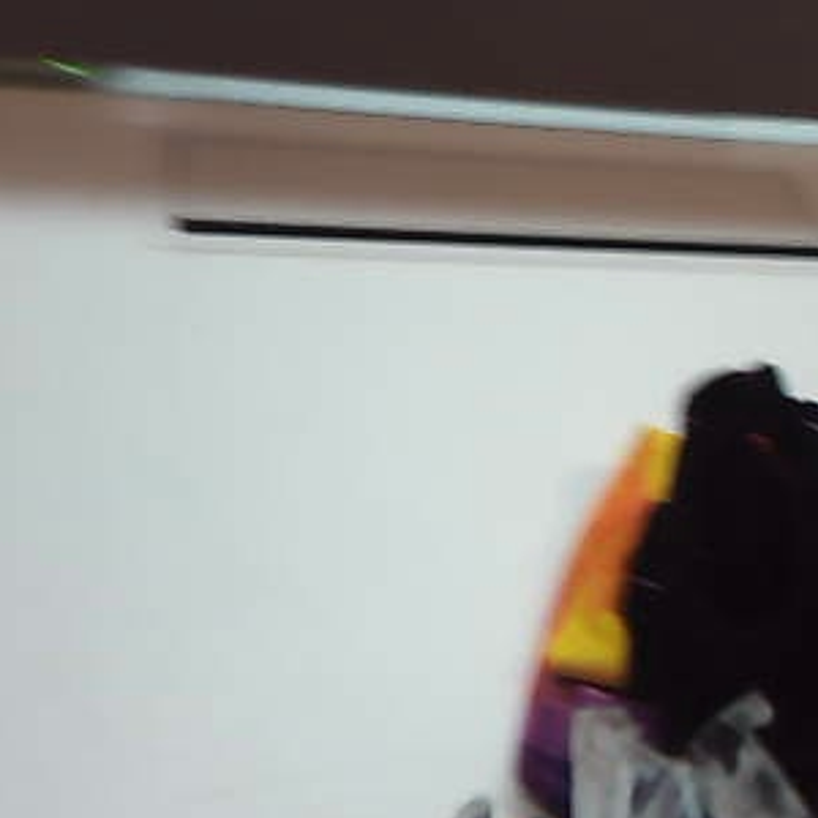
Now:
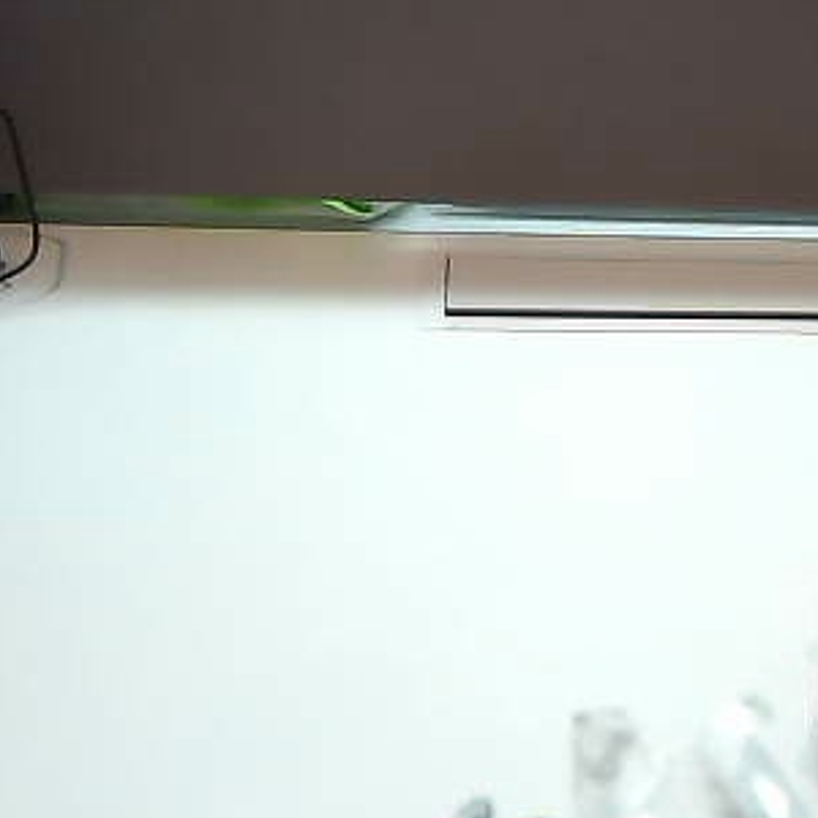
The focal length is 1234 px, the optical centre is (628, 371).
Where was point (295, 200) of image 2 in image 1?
[4, 55]
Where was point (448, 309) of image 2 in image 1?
[180, 220]
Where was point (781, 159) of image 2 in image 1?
[534, 54]
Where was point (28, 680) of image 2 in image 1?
out of view
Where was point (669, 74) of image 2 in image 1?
out of view
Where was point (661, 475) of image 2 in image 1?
[392, 454]
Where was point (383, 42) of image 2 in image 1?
out of view
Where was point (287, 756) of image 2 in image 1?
[26, 813]
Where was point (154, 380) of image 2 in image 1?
out of view
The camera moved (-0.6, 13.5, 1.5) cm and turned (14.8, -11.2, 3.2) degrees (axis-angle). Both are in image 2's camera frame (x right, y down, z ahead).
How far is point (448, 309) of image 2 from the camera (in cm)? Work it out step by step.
In image 1: (180, 220)
Lens distortion: small
Corrected for the turn = (180, 220) rotated by (-14.8, 11.2, -3.2) degrees = (439, 559)
Parallax in y = 559 - 309 = 250 px
Pixels from centre = 559 - 371 = 188 px
Depth = (focal length * move down - pixels from centre * move ahead) / parallax = (1234 * 13.5 - 188 * 1.5) / 250 = (16659 - 282) / 250 = 16377 / 250 = 65.5 cm
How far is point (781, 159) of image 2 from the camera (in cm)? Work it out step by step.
In image 1: (534, 54)
Lens distortion: small
Corrected for the turn = (534, 54) rotated by (-14.8, 11.2, -3.2) degrees = (768, 379)
Parallax in y = 379 - 159 = 220 px
Pixels from centre = 379 - 371 = 8 px
Depth = (focal length * move down - pixels from centre * move ahead) / parallax = (1234 * 13.5 - 8 * 1.5) / 220 = (16659 - 12) / 220 = 16647 / 220 = 75.7 cm
